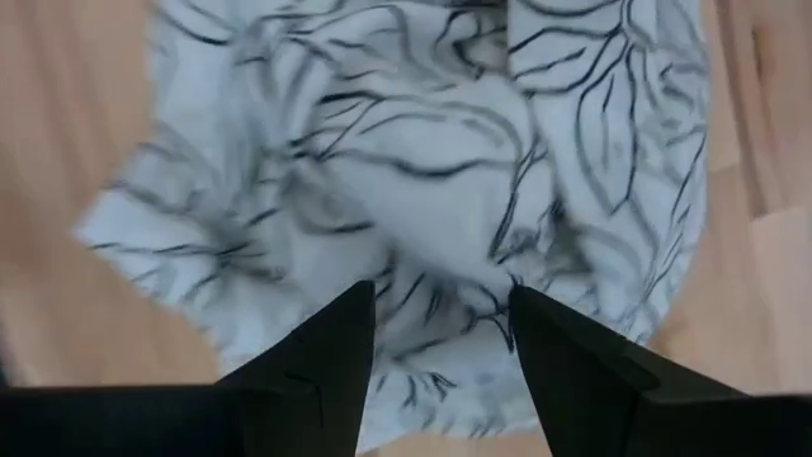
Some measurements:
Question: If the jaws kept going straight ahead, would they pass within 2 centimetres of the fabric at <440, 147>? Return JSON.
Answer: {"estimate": false}

